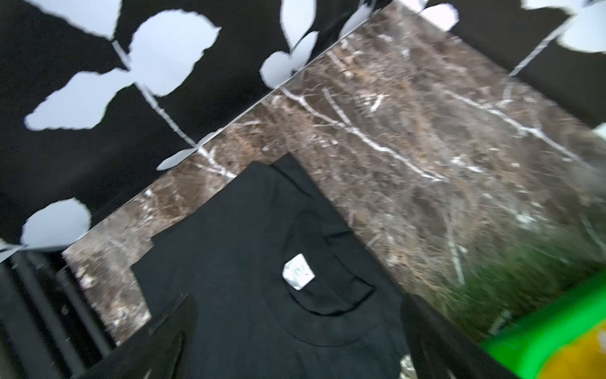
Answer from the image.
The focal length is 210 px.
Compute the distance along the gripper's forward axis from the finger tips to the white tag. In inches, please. 4.5
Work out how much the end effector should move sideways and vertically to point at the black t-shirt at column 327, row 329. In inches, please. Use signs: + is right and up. (+1.2, -5.6)
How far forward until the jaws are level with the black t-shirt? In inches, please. 2.9
